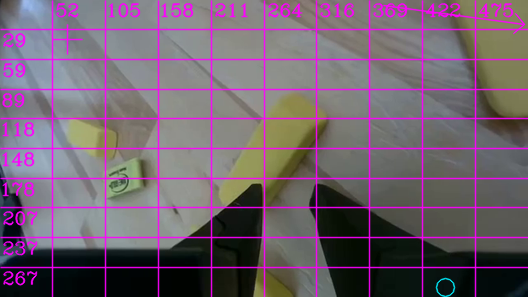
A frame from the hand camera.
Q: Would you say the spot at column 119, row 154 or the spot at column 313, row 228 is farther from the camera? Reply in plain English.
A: The spot at column 119, row 154 is the farther one.
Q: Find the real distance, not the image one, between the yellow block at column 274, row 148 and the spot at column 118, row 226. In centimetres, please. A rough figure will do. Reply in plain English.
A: 15 cm
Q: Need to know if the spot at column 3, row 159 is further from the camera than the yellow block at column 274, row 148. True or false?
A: true
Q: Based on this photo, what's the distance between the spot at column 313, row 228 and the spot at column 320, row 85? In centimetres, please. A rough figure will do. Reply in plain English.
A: Straight line: 6 cm.
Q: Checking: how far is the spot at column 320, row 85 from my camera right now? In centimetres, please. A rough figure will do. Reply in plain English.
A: 11 cm, roughly.
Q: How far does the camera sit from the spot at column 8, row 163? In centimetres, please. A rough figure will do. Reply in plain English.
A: It's 33 cm away.
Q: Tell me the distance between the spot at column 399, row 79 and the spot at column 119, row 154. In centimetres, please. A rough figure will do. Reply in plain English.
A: Close to 18 cm.
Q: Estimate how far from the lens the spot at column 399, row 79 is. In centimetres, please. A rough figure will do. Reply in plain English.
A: Looks like 10 cm.
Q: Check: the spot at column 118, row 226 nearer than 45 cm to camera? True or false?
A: true
